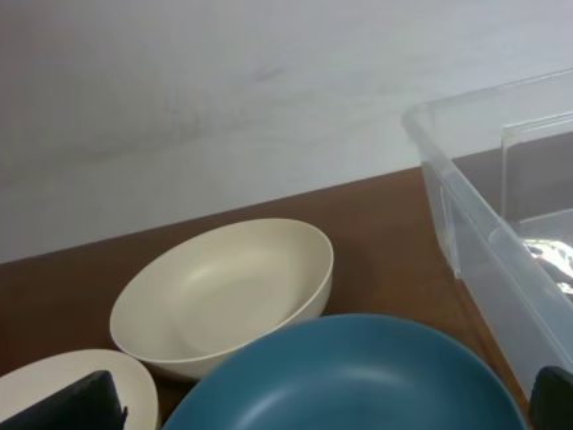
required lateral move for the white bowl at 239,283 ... left
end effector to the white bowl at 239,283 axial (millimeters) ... 314
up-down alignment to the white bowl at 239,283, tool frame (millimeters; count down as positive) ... 167
